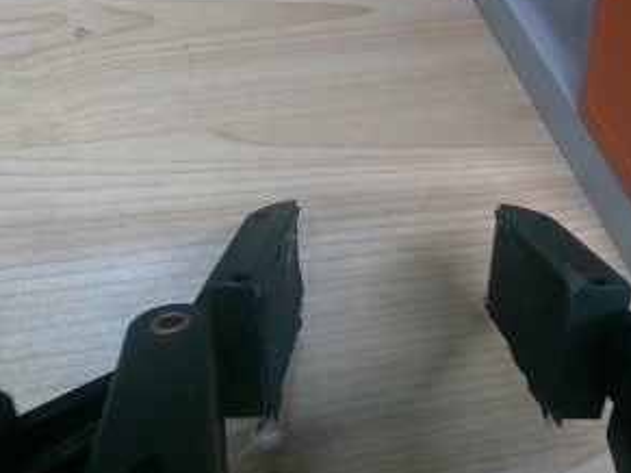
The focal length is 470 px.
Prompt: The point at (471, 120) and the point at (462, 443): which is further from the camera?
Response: Between the point at (462, 443) and the point at (471, 120), the one that lies farther from the camera is the point at (471, 120).

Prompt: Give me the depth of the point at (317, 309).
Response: The point at (317, 309) appears at a camera distance of 10.9 centimeters.

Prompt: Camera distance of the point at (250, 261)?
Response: The depth at the point at (250, 261) is 7.6 centimeters.

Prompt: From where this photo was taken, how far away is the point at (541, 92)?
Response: Relative to the camera, the point at (541, 92) sits at a depth of 14.3 centimeters.

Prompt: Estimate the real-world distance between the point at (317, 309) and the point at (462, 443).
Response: A string stretched from the point at (317, 309) to the point at (462, 443) would measure 4.2 centimeters.

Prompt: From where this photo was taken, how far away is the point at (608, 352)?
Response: The point at (608, 352) appears at a camera distance of 6.8 centimeters.

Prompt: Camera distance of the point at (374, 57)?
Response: The depth of the point at (374, 57) is 15.2 centimeters.

